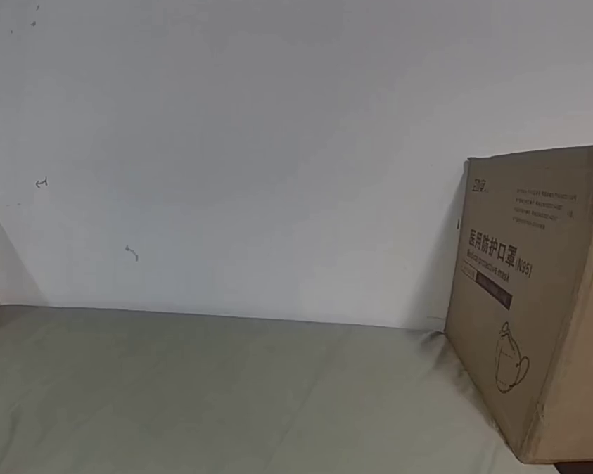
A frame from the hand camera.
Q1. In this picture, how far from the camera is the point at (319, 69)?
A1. 1029 mm

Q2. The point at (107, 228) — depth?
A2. 1131 mm

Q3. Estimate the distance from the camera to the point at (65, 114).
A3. 1097 mm

